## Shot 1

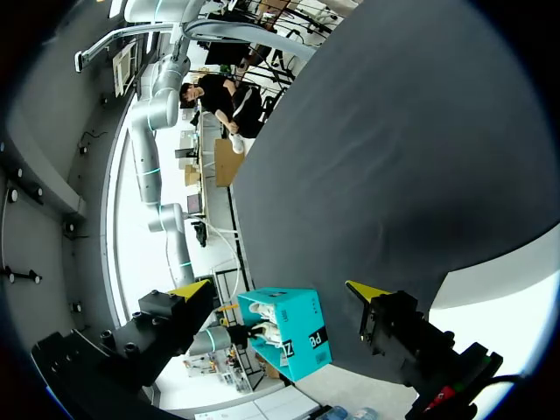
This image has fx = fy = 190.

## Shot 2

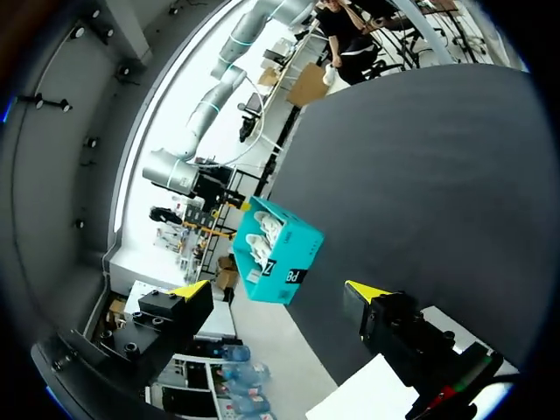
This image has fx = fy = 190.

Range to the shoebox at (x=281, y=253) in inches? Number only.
20.9
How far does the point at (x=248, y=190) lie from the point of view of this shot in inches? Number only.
135.6
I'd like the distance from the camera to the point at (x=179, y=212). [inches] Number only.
122.7
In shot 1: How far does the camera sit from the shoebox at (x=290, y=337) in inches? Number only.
17.4
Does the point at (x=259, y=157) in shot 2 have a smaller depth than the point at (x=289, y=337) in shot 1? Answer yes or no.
No
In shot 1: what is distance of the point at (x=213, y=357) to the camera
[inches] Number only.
97.6
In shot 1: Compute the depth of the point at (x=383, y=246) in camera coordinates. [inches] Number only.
13.2
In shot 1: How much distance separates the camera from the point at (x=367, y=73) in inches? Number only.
11.6
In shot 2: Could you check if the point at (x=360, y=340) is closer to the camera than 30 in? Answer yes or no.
Yes
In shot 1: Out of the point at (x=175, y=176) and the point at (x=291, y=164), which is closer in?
point at (x=291, y=164)
